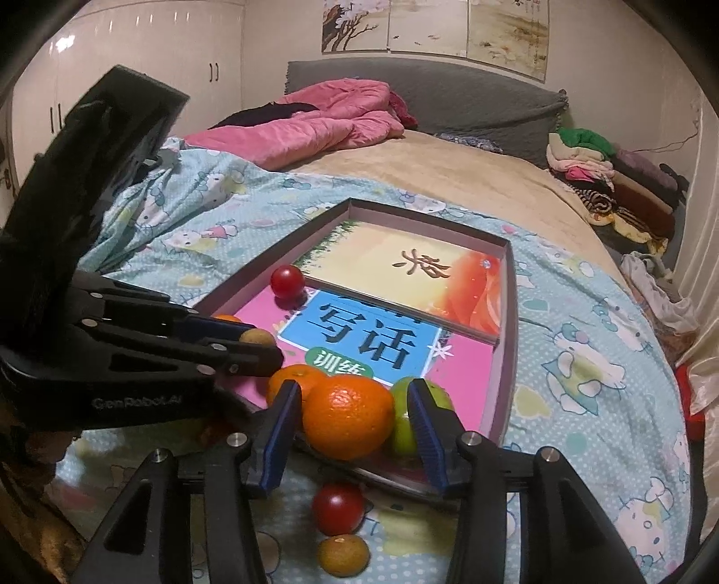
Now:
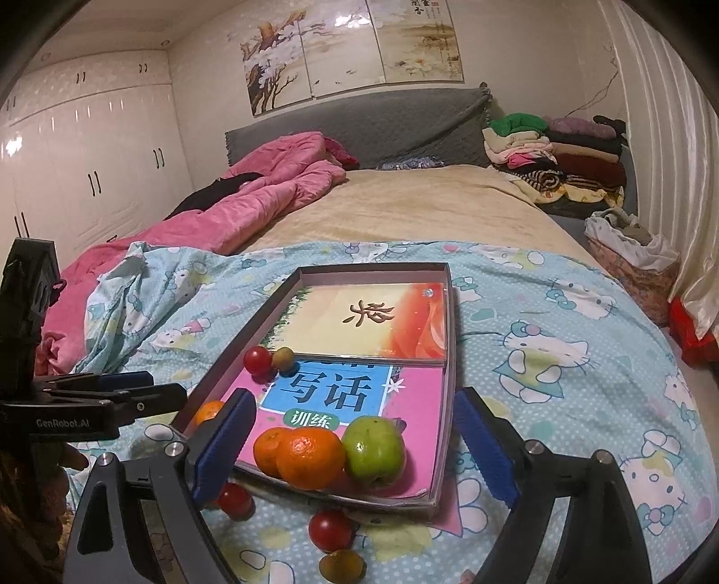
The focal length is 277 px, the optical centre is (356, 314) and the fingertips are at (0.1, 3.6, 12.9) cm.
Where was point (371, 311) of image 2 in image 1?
[425, 263]
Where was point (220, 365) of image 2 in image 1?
[240, 278]
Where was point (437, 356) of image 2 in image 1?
[491, 331]
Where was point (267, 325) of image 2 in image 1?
[303, 247]
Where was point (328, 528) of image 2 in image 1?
[339, 506]
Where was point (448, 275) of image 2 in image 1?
[508, 252]
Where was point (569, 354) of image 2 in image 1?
[610, 374]
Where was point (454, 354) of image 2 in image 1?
[510, 335]
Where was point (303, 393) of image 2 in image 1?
[334, 332]
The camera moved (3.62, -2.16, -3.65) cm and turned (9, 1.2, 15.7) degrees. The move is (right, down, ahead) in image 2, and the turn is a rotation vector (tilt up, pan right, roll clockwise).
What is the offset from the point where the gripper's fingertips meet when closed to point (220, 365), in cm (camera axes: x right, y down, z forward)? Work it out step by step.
Match in image 1: (240, 278)
Lens distortion: too large to triangulate
Depth by eye ≈ 26.2 cm
Right of the camera ≈ -14.3 cm
Down from the camera ≈ 5.3 cm
Offset = (right, down, depth) - fingertips = (-14.3, 5.3, 26.2) - (0.1, 3.6, 12.9) = (-14.4, 1.7, 13.3) cm
If I closed now, would that point be between the fingertips? no
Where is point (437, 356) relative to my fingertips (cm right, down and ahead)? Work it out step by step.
Match in image 1: (491, 331)
Lens distortion: too large to triangulate
Depth by eye ≈ 24.3 cm
Right of the camera ≈ 7.3 cm
Down from the camera ≈ 3.8 cm
Offset = (right, down, depth) - fingertips = (7.3, 3.8, 24.3) - (0.1, 3.6, 12.9) = (7.2, 0.2, 11.4) cm
If I closed now, would that point be between the fingertips? no
